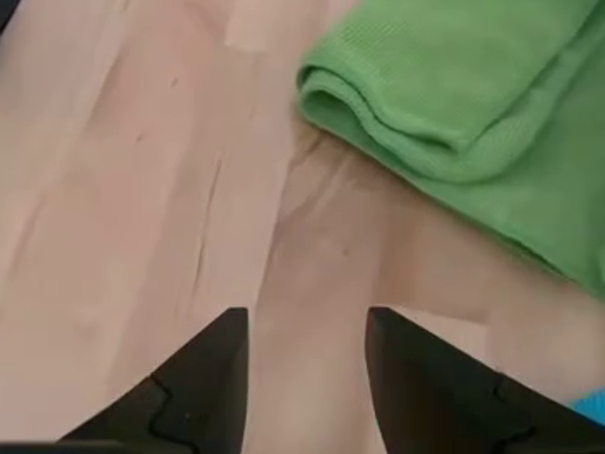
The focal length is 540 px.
is point (x=264, y=216) closer than 5 in to the camera
Answer: No.
Hey, which is nearer the camera, point (x=17, y=344) or point (x=392, y=351)?
Answer: Point (x=392, y=351).
Which one is farther, camera-wise: point (x=104, y=244) or point (x=209, y=404)?
Answer: Point (x=104, y=244).
i need the depth for point (x=252, y=301)
Answer: Approximately 8.4 in.
How far away from the viewer does point (x=595, y=292) sit?
Answer: Approximately 9.2 in.
